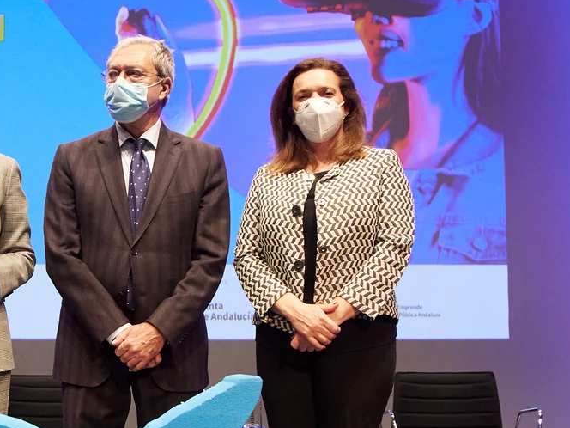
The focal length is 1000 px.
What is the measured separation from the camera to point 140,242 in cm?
255

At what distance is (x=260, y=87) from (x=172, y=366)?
2.81 metres

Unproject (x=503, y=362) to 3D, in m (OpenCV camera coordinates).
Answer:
(1.08, 0.76, 5.31)

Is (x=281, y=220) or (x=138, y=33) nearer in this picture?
(x=281, y=220)

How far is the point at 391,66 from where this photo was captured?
523 cm

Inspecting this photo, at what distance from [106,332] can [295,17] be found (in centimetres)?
310

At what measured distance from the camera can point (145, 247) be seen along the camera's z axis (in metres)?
2.55

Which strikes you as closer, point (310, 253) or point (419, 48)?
point (310, 253)

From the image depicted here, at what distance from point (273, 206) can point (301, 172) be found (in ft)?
0.39

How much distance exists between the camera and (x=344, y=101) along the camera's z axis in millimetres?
2760

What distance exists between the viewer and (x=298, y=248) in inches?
104

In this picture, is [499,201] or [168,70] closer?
[168,70]

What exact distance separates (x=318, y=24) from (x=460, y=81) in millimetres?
769

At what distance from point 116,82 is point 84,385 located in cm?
79

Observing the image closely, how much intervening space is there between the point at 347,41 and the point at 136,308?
2.99m

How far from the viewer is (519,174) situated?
5465 mm

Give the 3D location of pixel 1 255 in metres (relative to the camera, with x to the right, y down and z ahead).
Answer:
(-0.74, 0.11, 2.55)

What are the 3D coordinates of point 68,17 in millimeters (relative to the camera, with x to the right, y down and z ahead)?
(-1090, -992, 4988)

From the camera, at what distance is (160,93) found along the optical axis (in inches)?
104

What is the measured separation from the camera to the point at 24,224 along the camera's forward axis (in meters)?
2.64

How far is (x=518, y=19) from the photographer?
18.2 feet
